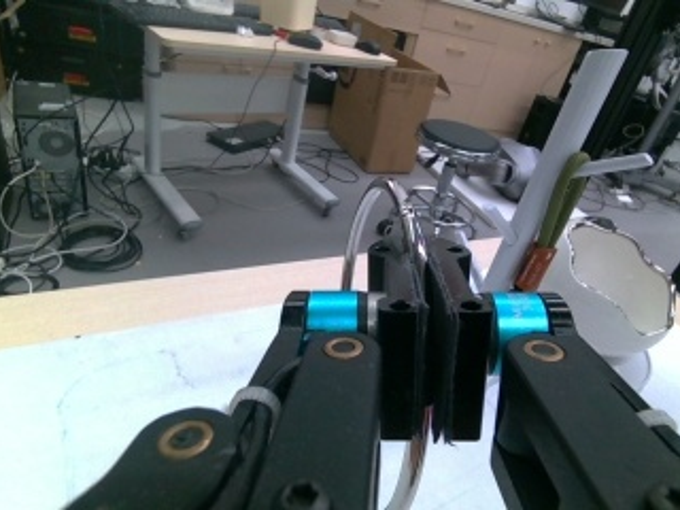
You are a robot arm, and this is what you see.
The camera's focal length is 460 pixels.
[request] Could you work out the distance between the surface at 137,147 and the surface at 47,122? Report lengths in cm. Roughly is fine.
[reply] roughly 66 cm
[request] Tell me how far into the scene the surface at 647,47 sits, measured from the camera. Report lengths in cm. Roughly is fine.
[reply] roughly 118 cm
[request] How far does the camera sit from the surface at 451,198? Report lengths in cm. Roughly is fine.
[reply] roughly 194 cm
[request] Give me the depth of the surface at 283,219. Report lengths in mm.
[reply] roughly 1790 mm
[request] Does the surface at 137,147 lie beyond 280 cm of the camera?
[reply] no
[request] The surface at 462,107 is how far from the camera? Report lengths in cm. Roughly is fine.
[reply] roughly 302 cm
